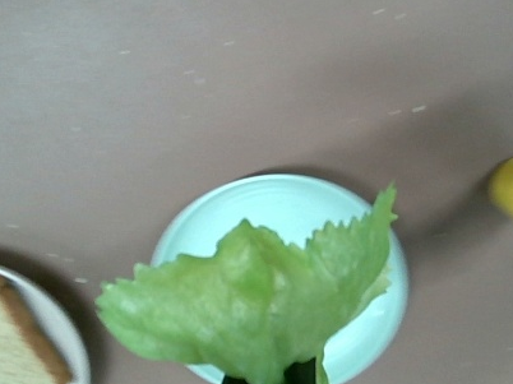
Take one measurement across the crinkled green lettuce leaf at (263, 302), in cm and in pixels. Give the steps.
Actual size ≈ 8.7 cm
Opposite edges: (139, 356), (392, 247)
Size in the image = √((392 − 139)² + (356 − 247)²) = 275 px
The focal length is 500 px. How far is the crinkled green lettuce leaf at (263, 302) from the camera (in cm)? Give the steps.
Distance = focal length × actual size / size in the image = 500 × 8.7 / 275 = 15.8 cm
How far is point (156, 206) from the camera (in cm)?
39.0
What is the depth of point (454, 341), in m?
0.444
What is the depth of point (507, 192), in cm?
37.5
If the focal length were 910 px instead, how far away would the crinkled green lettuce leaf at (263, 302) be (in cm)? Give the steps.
Distance = focal length × actual size / size in the image = 910 × 8.7 / 275 = 28.8 cm
